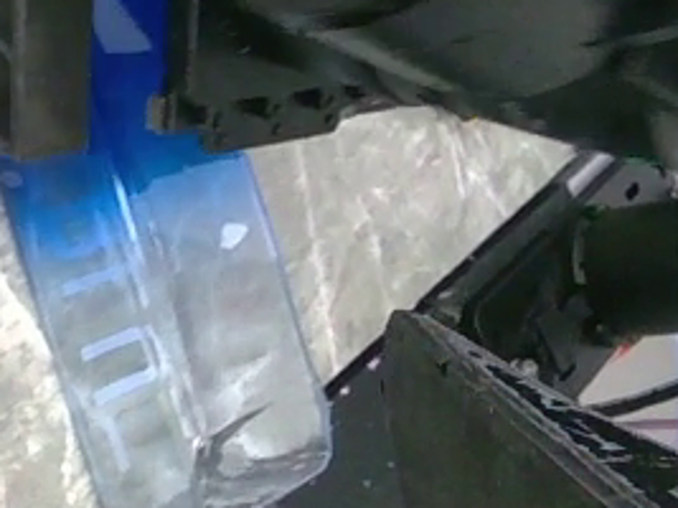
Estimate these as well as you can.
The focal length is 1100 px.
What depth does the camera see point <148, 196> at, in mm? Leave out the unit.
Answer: 330
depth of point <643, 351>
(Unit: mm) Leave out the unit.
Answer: 591
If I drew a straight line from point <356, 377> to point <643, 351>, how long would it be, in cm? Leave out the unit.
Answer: 19.7
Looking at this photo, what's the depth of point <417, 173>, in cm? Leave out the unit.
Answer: 50.2
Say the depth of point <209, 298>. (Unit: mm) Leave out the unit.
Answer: 342
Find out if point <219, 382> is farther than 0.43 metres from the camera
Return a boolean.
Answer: False
